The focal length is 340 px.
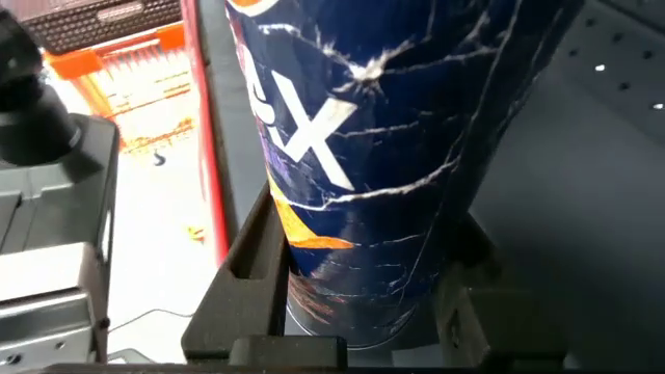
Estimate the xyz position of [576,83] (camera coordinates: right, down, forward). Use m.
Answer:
(0.199, -0.084, 0.274)

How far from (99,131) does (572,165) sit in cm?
53.0

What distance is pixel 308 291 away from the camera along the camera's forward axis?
0.098 metres

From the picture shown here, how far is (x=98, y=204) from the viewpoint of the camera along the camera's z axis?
0.395m

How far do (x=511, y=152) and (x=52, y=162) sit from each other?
48.1cm

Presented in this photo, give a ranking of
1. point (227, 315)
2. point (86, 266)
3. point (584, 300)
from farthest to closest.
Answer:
point (86, 266), point (584, 300), point (227, 315)

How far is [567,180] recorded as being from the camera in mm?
221

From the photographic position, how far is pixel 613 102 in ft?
0.816

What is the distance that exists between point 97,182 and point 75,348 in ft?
0.653

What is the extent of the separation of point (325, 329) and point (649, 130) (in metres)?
0.263

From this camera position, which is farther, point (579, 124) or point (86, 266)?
point (86, 266)

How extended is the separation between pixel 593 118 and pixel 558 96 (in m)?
0.033

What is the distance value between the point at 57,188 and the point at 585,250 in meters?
0.519

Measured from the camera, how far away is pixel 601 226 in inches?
7.89

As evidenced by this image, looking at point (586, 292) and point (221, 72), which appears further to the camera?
point (221, 72)

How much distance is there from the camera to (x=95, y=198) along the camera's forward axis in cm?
39.9

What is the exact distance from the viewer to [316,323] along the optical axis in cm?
11.3

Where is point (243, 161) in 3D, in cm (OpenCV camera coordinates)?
(-6.2, -1.8, 24.2)

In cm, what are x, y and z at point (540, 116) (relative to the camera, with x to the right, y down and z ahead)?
(16.0, -5.3, 25.8)

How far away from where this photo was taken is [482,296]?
7.8cm

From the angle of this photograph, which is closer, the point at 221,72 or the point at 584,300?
the point at 584,300

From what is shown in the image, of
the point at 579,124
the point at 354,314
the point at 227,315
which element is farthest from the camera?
the point at 579,124

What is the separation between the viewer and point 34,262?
0.340 meters
